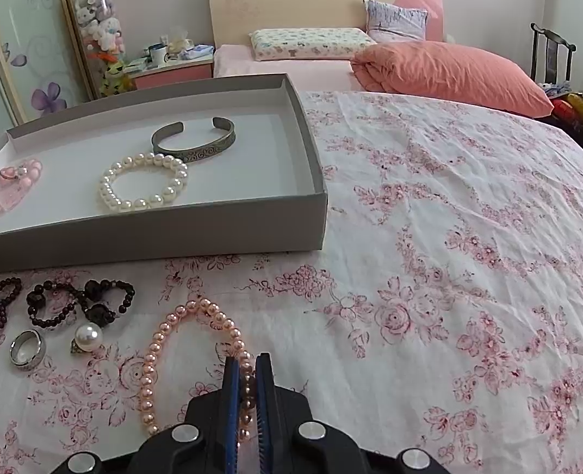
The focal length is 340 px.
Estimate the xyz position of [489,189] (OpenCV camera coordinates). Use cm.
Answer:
(15.1, -4.1, 22.2)

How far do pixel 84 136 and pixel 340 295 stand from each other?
300mm

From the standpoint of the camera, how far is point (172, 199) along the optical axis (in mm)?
196

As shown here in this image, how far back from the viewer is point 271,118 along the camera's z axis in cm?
28.3

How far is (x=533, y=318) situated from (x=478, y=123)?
26.1cm

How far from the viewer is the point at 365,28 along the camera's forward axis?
5.819 feet

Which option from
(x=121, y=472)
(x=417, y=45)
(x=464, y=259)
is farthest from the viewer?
(x=417, y=45)

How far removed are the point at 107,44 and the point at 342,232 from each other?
2.064 meters

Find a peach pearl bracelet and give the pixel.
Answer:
(150, 365)

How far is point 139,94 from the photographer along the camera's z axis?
28.8 centimetres

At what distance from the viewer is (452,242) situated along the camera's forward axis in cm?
17.7

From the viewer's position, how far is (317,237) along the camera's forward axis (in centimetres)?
16.1

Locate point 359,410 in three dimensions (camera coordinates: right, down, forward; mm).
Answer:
(27, 62, 110)

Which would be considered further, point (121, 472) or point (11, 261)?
point (11, 261)

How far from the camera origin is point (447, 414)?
10.7cm

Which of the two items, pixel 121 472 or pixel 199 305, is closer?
pixel 121 472

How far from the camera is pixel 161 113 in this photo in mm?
297

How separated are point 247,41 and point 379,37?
775 millimetres
